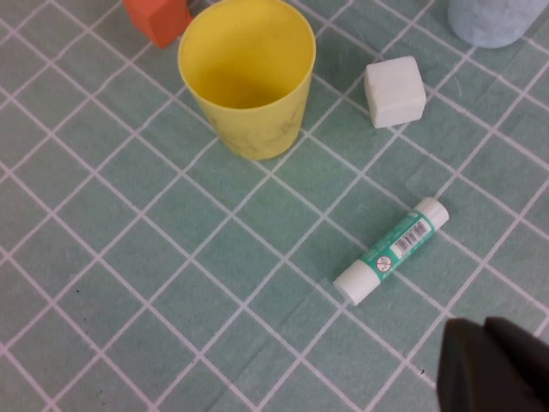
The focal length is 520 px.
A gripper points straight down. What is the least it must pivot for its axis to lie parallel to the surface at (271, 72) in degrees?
approx. 8 degrees
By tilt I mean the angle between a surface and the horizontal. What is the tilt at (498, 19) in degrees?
approx. 82 degrees
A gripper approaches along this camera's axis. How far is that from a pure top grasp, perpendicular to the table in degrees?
approx. 21 degrees
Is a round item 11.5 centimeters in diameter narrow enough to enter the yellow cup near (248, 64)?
no
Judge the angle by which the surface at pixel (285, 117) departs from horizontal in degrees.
approx. 83 degrees
